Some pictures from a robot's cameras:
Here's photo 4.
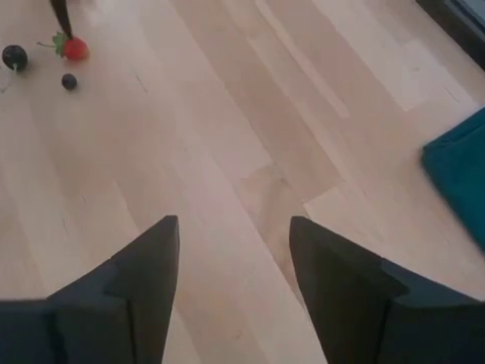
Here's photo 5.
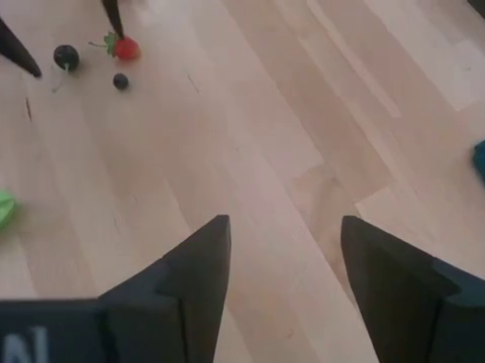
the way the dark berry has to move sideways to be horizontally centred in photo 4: right.
